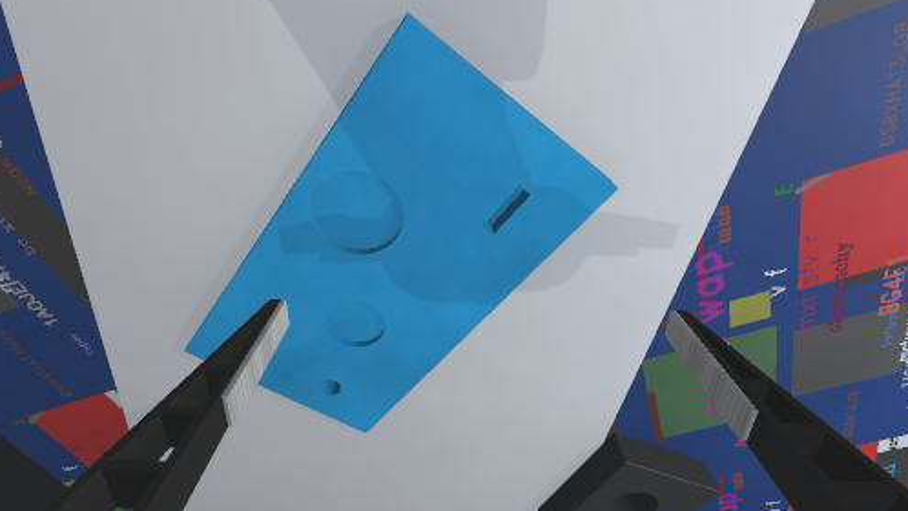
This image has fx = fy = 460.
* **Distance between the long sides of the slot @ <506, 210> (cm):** 0.6 centimetres
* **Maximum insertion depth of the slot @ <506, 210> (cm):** 0.8 centimetres
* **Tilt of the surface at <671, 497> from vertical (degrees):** 90 degrees
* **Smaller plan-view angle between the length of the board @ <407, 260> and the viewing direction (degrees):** 43 degrees
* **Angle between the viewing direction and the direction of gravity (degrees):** 33 degrees
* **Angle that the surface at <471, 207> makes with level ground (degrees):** 0 degrees
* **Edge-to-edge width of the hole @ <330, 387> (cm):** 1.2 centimetres
